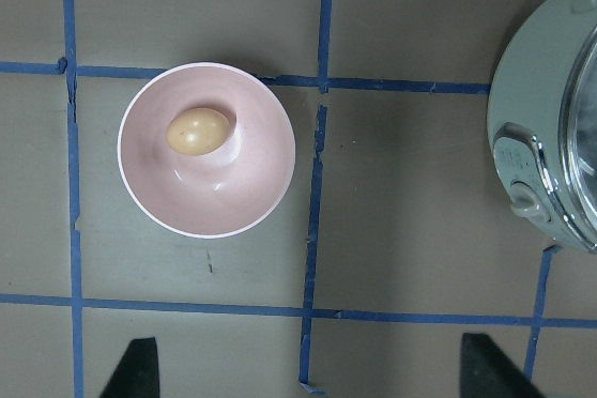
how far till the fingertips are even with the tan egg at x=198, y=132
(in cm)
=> 29.0
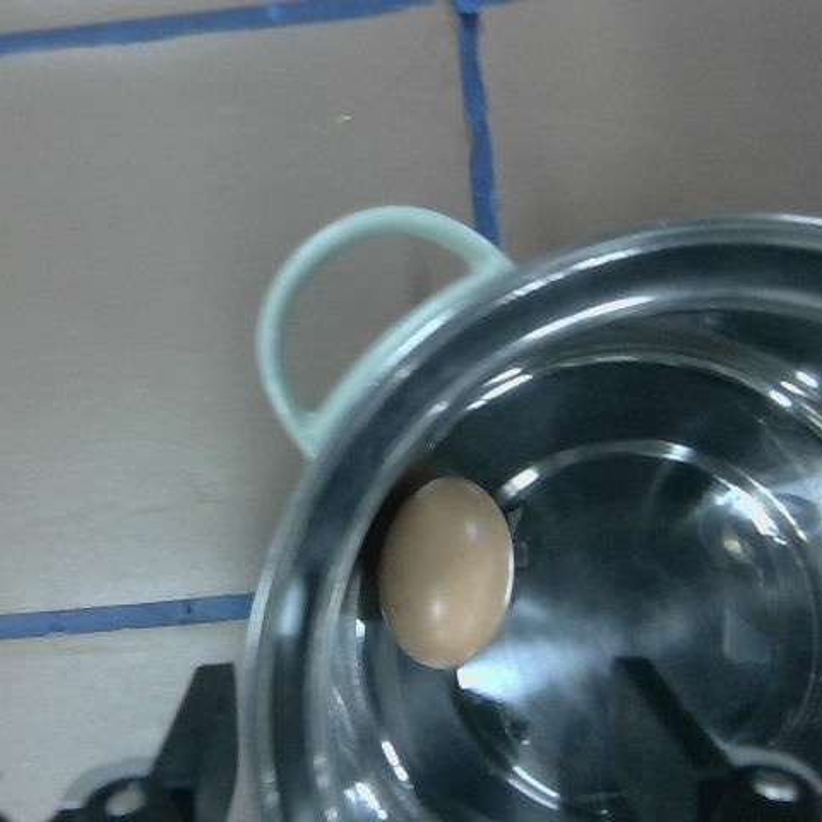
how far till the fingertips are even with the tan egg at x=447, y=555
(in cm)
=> 8.4
